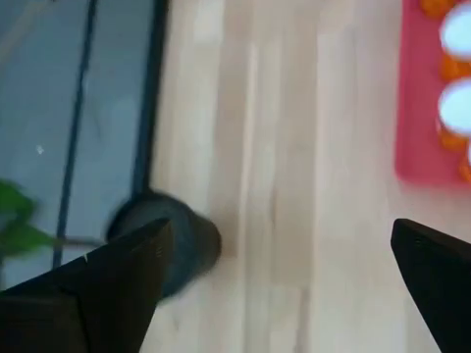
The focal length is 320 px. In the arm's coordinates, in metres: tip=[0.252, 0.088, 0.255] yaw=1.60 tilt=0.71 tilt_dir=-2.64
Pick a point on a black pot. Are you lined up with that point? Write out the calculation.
Black pot: at (192, 242)
Spot straight below the gripper: (343, 255)
Offset right in the picture ≈ -0.133 m
Offset up in the picture ≈ 0.012 m
Picture right, in the arm's axes = (cos(yaw), sin(yaw)) = (cos(1.60), sin(1.60)) = (-0.029, 1.000)
Picture up, in the arm's axes = (-sin(yaw), cos(yaw)) = (-1.000, -0.029)
Move = offset right · picture right + offset up · picture up = -0.133 · (-0.029, 1.000) + 0.012 · (-1.000, -0.029) = (-0.008, -0.133) m
Target = tip + move = (0.252, 0.088) + (-0.008, -0.133) = (0.244, -0.045) m
Distance to move = √((-0.008)² + (-0.133)²) = 0.133 m
Lined up (within 0.02 m)? 0.133 ≥ 0.02, so no
